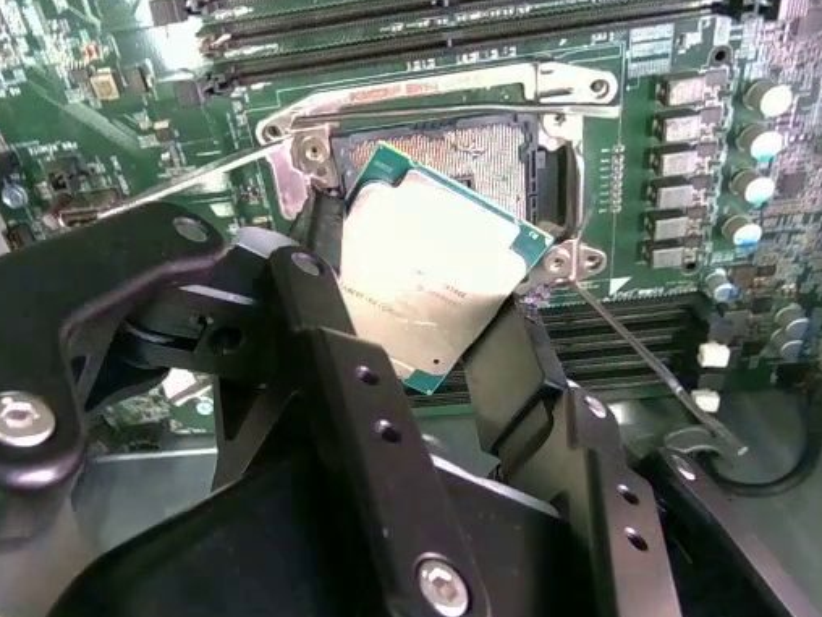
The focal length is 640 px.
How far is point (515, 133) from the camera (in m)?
0.183
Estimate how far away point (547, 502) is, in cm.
10.2
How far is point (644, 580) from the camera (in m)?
0.078
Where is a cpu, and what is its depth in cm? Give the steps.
Location: (426, 279)
Opposite edges: (360, 173), (491, 322)
Apparent size = √((491 - 360)² + (322 - 173)²) = 198 px
Actual size ≈ 4.8 cm
Distance from the camera = focal length × actual size / apparent size = 640 × 4.8 / 198 = 15.5 cm
